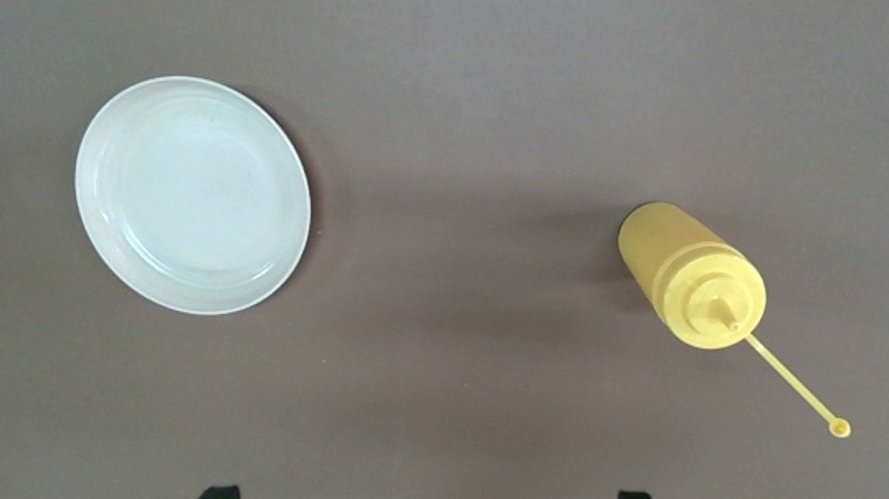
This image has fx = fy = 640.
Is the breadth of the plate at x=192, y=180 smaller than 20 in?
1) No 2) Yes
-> 2
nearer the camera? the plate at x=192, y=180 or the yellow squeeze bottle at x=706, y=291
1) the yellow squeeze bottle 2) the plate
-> 1
